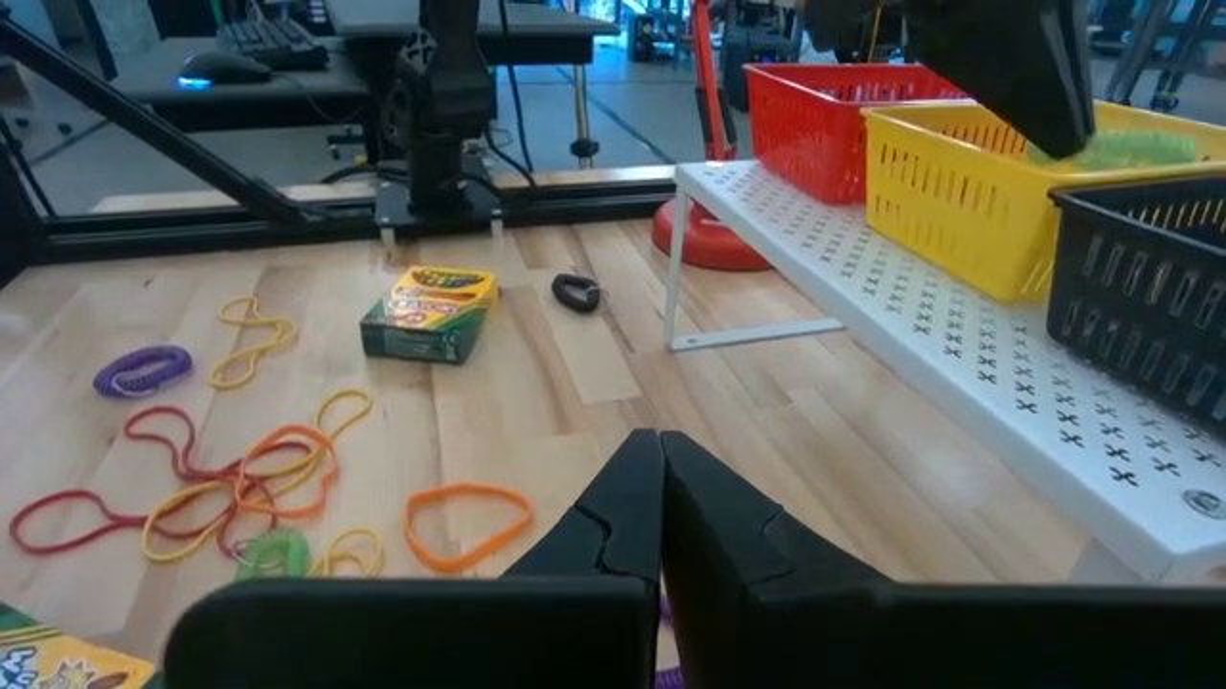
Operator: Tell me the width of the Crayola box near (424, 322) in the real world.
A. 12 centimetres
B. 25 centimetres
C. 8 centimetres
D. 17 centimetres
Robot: C.
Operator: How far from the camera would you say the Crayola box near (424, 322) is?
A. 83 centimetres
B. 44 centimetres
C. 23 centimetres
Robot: B.
